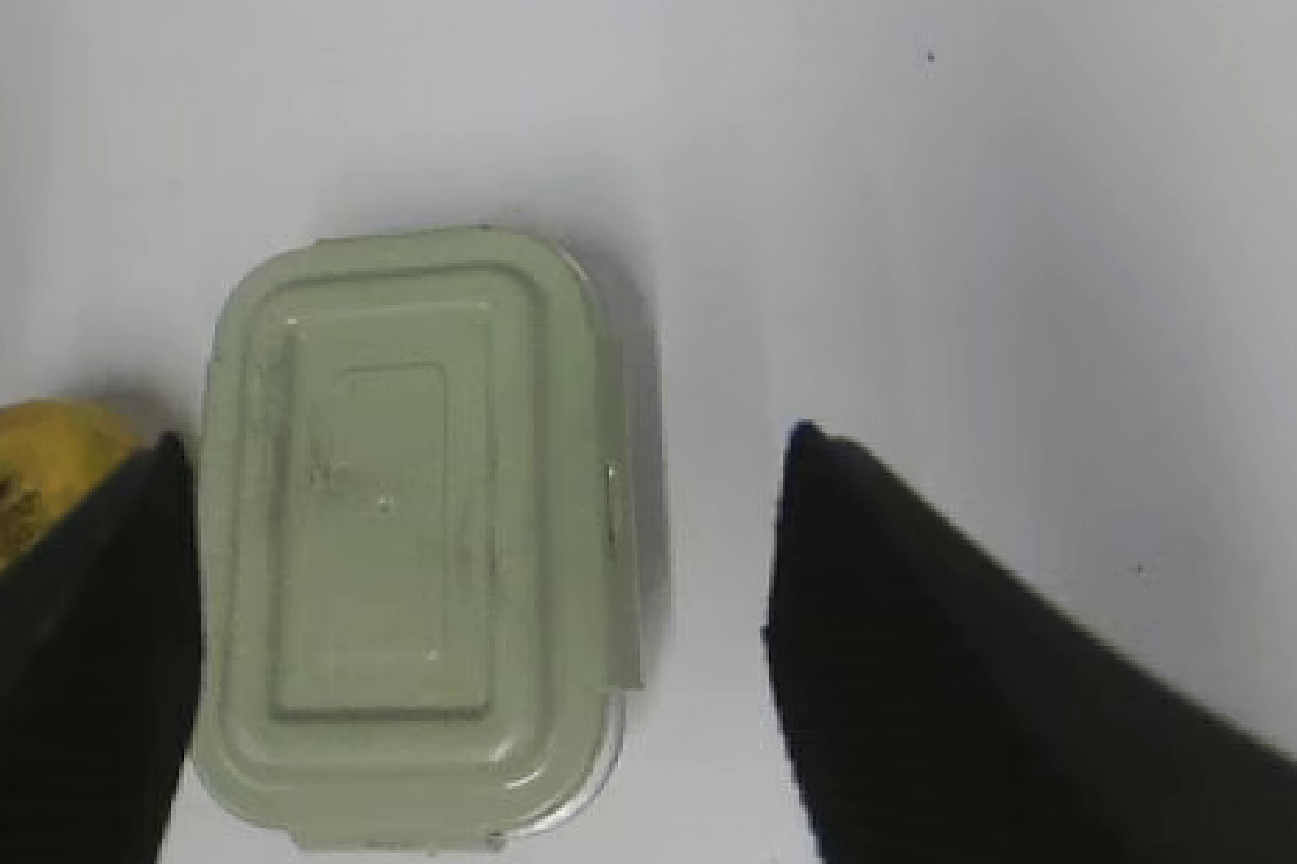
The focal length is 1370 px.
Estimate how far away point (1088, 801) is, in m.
0.069
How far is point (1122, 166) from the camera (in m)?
0.364
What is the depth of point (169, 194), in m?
0.438
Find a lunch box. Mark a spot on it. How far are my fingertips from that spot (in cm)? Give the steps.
Where the fingertips would meet: at (482, 538), depth: about 12.1 cm
Lunch box: at (415, 535), depth: about 32.0 cm
Ahead = object depth - fingertip depth = 32.0 - 12.1 = 19.9 cm
Right of the fingertips: about -1.8 cm
Down from the fingertips: about 4.1 cm
Straight-line distance = sqrt(ahead^2 + right^2 + down^2) = sqrt(19.9^2 + (-1.8)^2 + 4.1^2) = 20.4 cm
